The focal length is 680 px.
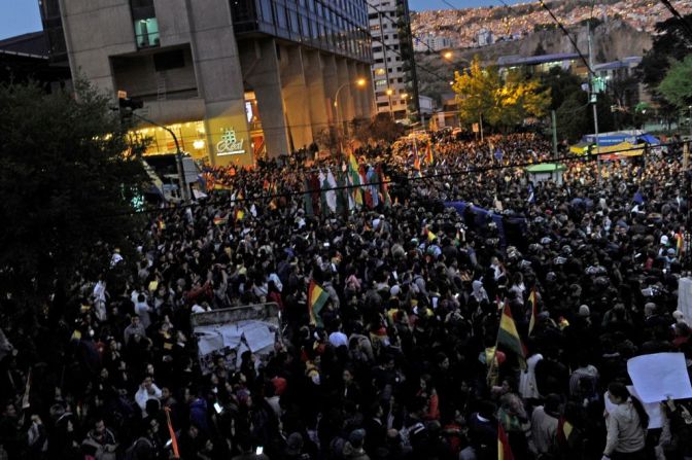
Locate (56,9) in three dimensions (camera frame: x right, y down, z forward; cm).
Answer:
(-2005, -1524, 4728)

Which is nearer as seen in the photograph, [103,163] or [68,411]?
[68,411]

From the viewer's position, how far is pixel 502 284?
11664 mm

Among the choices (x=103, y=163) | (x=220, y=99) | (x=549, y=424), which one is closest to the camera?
(x=549, y=424)

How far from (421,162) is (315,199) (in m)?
17.9

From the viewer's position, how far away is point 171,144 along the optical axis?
48594 mm

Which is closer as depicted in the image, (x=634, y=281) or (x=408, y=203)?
(x=634, y=281)

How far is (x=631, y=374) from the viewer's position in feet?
19.9

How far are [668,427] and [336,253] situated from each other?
893 cm

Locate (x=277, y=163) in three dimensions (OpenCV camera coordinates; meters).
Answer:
(-4.67, -4.57, 46.66)

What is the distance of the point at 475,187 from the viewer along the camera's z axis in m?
25.0

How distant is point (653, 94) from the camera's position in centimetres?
5453

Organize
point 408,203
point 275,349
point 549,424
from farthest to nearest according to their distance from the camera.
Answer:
1. point 408,203
2. point 275,349
3. point 549,424

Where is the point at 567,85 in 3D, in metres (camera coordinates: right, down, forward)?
(20.42, -13.27, 62.91)

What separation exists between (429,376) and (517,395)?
97 centimetres

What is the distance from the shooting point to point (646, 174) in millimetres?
24500

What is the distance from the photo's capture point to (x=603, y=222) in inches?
643

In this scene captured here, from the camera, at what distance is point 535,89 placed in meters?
63.4

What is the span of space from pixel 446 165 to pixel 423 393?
27.3 meters

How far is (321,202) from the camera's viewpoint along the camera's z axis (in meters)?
20.7

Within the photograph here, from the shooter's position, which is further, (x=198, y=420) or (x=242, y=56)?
(x=242, y=56)

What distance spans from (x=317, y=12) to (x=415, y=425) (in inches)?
2423

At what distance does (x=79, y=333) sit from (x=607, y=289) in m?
8.01
